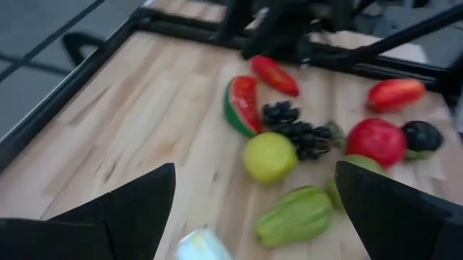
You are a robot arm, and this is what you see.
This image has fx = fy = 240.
- the red fruit at pixel column 377, row 141 side relative to gripper (left/right): right
- the yellow-green fruit at pixel column 269, row 156 side relative to gripper (left/right): right
- the watermelon slice at pixel column 241, row 114 fingertip range: 29.0 centimetres
